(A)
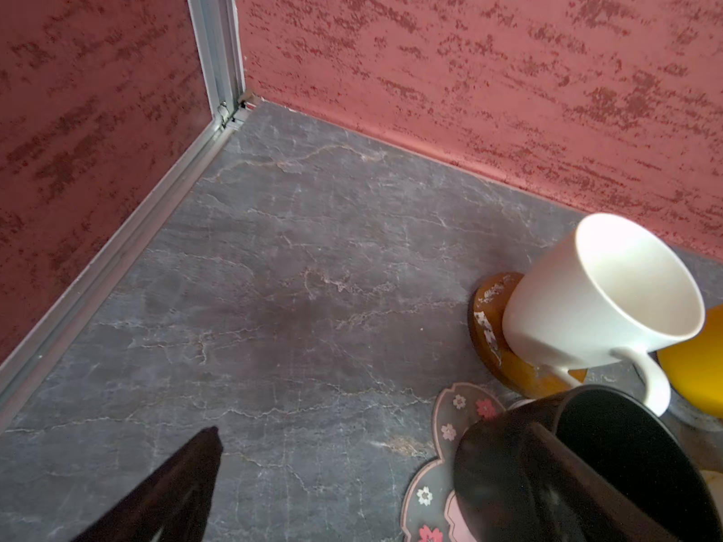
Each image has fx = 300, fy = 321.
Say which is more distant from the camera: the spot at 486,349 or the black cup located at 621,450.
the spot at 486,349
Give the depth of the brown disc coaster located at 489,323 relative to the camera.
approx. 10.3 inches
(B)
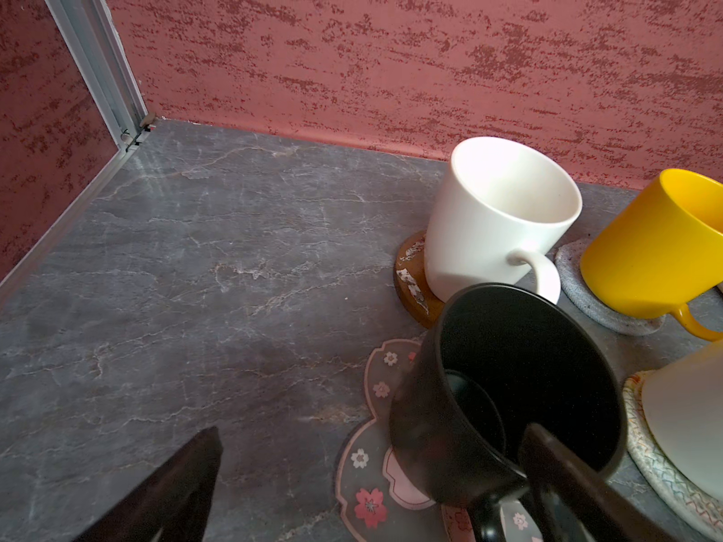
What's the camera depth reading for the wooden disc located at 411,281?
approx. 10.2 inches
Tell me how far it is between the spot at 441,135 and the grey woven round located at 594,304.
approx. 10.3 inches
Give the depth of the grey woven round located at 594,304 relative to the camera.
approx. 11.0 inches
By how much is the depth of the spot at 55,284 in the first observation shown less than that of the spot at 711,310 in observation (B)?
1.7 inches
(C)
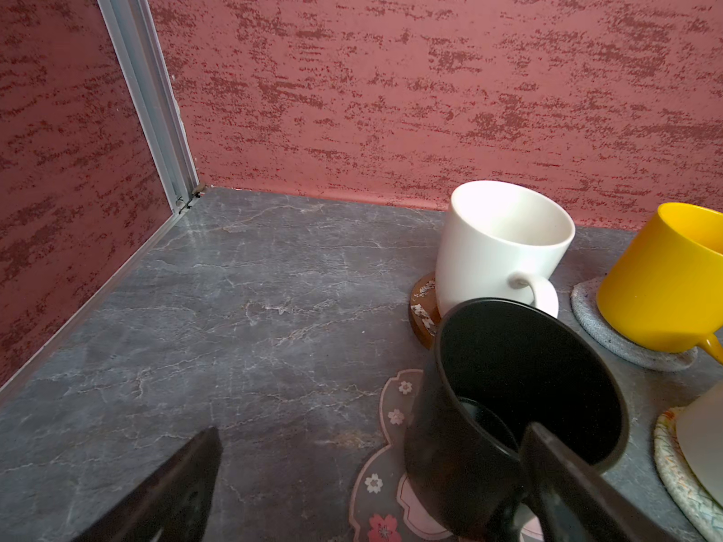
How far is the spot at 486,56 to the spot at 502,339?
approx. 12.5 inches
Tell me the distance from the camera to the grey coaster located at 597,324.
approx. 11.2 inches
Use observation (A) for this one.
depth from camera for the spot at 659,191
approx. 14.5 inches
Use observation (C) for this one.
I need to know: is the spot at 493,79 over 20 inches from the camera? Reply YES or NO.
NO
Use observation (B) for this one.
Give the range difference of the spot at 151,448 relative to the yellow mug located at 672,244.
approx. -1.5 inches
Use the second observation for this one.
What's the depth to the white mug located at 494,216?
approx. 6.4 inches
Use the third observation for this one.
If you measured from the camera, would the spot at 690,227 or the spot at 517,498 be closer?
the spot at 517,498
